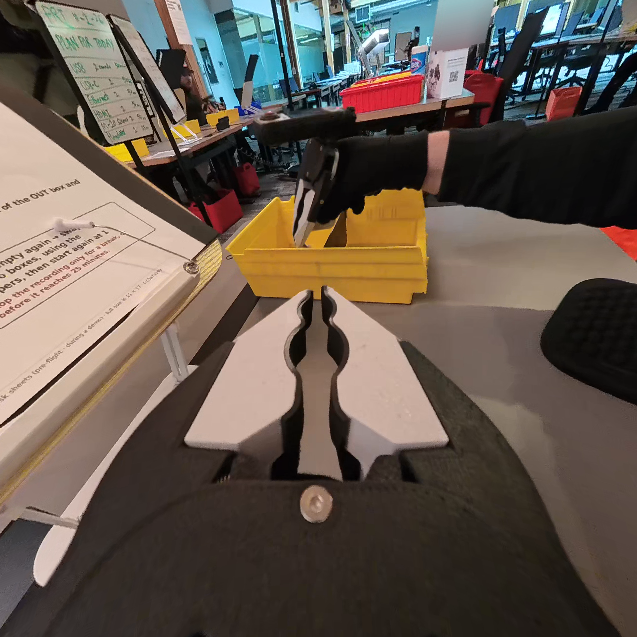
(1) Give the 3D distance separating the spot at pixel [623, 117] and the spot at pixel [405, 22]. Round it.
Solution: roughly 282 inches
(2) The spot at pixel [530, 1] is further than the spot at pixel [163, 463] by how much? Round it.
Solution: roughly 171 inches
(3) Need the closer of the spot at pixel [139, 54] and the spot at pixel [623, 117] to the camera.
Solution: the spot at pixel [623, 117]
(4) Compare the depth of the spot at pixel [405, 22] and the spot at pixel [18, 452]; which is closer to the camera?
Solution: the spot at pixel [18, 452]
